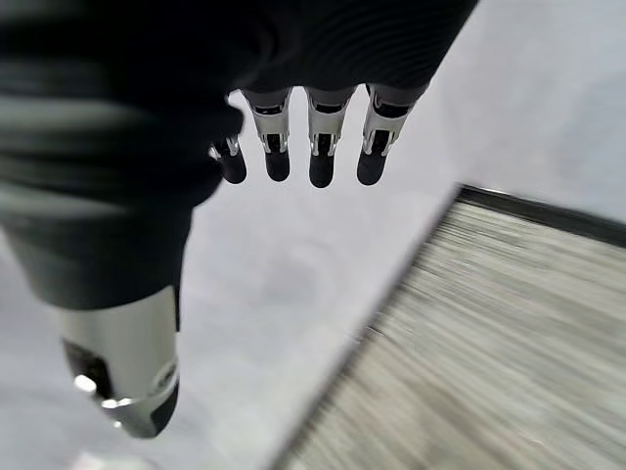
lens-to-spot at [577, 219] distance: 571 millimeters
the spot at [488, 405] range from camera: 549 millimeters
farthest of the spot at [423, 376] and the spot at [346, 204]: The spot at [423, 376]
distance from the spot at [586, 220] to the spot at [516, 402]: 349 millimeters
